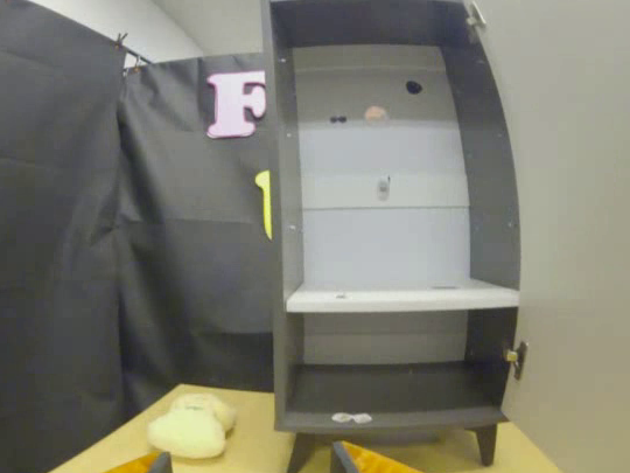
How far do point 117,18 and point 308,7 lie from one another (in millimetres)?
1664

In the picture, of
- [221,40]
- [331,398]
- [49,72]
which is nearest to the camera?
[331,398]

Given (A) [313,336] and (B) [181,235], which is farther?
(B) [181,235]

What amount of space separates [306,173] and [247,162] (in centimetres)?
50.2

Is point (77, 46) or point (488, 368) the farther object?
point (77, 46)

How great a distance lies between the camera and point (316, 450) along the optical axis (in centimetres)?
61.8

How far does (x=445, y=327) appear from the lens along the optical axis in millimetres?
762

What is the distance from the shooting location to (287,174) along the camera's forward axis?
57.1cm

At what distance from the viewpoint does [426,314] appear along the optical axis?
0.763 metres

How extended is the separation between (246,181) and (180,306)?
50.5 centimetres

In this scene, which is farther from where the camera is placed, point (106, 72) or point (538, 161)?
point (106, 72)

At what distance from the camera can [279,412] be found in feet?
1.678

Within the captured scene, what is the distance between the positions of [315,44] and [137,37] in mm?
1598

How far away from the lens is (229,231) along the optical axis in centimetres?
111.6

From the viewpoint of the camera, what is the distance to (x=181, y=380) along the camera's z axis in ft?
3.531

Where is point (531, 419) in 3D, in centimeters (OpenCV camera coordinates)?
(32.0, 27.2, 39.6)

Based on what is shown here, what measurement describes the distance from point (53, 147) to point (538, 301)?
4.057ft

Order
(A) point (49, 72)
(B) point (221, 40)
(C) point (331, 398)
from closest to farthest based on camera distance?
(C) point (331, 398) < (A) point (49, 72) < (B) point (221, 40)

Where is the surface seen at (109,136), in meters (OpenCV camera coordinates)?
(-0.700, -0.416, 1.119)

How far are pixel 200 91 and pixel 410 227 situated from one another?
3.245ft

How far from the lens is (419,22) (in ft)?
2.105

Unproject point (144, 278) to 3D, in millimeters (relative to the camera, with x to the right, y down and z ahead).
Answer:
(-537, 149, 1082)

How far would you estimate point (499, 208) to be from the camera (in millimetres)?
598
